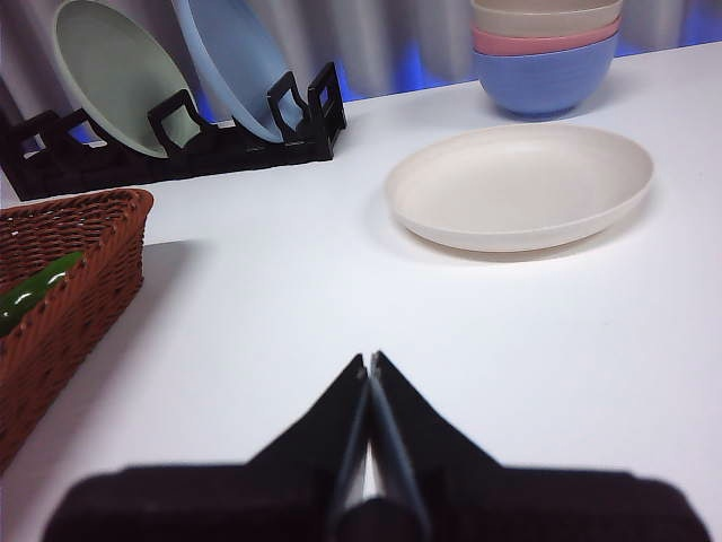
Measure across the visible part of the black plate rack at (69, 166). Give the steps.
Actual span ≈ 9.4 cm
Edge pixels: (166, 100), (178, 178)
Apparent span = sqrt((178 - 166)^2 + (178 - 100)^2) = 79 px
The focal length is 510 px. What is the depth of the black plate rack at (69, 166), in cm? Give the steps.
Distance from the camera = focal length * actual span / apparent span = 510 * 9.4 / 79 = 60.7 cm
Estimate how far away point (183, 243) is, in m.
0.462
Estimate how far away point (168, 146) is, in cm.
59.2
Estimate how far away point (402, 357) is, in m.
0.289
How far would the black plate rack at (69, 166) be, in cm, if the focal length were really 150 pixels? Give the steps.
Distance from the camera = focal length * actual span / apparent span = 150 * 9.4 / 79 = 17.8 cm
